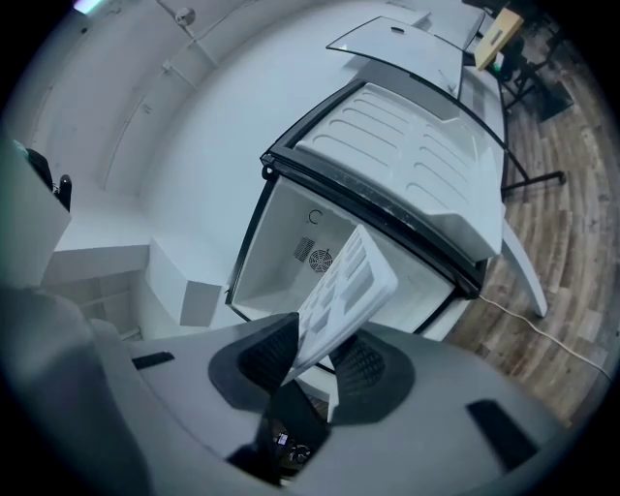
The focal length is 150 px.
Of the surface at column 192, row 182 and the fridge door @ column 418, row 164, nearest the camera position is the fridge door @ column 418, row 164.
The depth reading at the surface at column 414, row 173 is 20 cm.
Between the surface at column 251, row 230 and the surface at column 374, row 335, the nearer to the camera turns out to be the surface at column 374, row 335.
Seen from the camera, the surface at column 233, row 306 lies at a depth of 38 cm.
